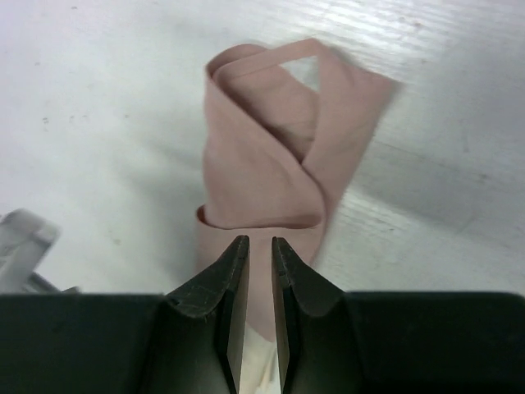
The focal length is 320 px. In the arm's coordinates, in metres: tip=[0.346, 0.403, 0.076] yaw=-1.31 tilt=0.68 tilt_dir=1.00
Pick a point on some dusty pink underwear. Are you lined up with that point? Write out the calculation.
Dusty pink underwear: pixel (287, 144)
Going straight down, the gripper lands at: (299, 196)
Gap right in the image ~ -0.012 m
Gap up in the image ~ 0.030 m
Image right, in the arm's axes = (cos(yaw), sin(yaw)) = (cos(-1.31), sin(-1.31)) = (0.258, -0.966)
Image up, in the arm's axes = (-sin(yaw), cos(yaw)) = (0.966, 0.258)
Move = gap right * image right + gap up * image up = -0.012 * (0.258, -0.966) + 0.030 * (0.966, 0.258) = (0.026, 0.019) m
New position = tip + move = (0.346, 0.403) + (0.026, 0.019) = (0.372, 0.422) m
Distance to move = sqrt(0.026**2 + 0.019**2) = 0.032 m
Lined up (within 0.02 m)? 0.032 >= 0.02, so no
